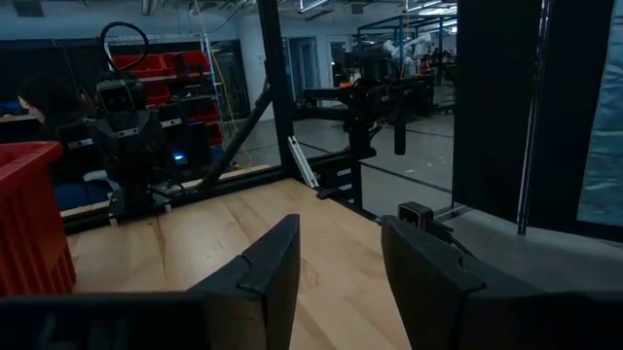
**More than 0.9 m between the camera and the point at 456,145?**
Yes.

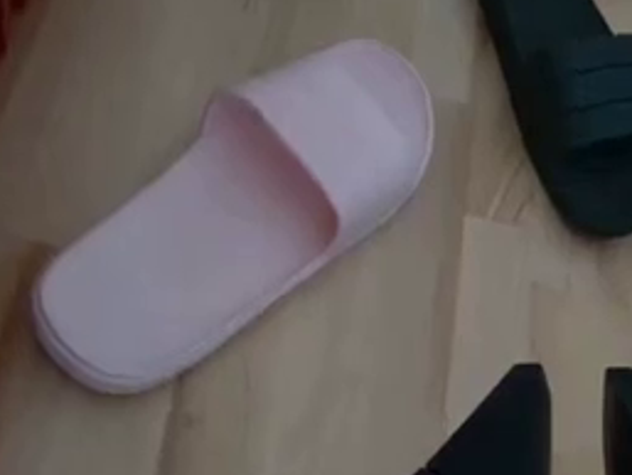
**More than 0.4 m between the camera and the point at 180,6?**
Yes.

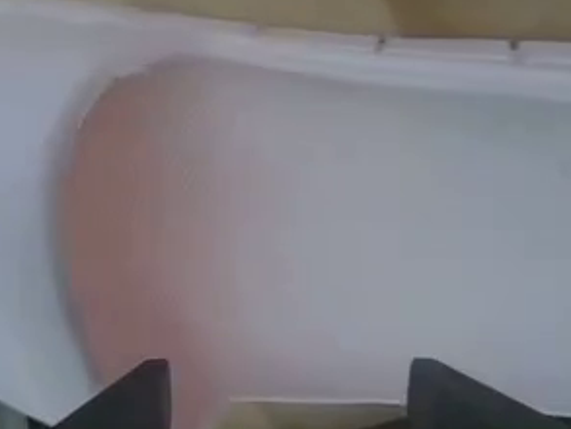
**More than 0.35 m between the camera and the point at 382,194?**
No.

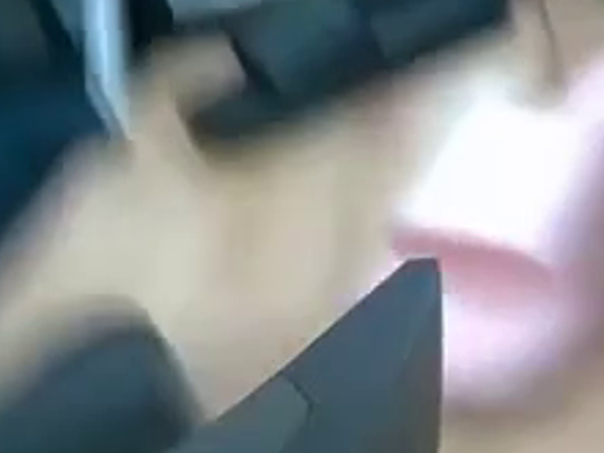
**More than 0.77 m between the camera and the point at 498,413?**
No.

